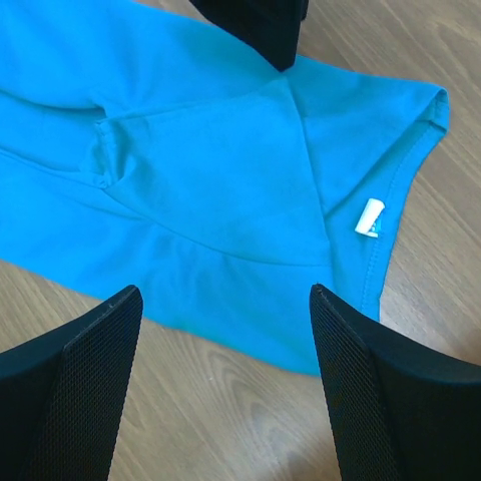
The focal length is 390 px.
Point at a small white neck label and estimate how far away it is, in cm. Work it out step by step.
Location: (369, 225)
Opposite edges: (366, 234), (376, 200)
Size in the image = √((376 − 366)² + (234 − 200)²) = 35 px
Actual size ≈ 2.5 cm
Depth = focal length × actual size ÷ size in the image = 390 × 2.5 ÷ 35 = 27.9 cm
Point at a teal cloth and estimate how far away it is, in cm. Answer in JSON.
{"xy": [108, 144], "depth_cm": 28.7}
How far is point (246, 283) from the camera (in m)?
0.275
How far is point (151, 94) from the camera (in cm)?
30.5
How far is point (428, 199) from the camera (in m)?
0.275
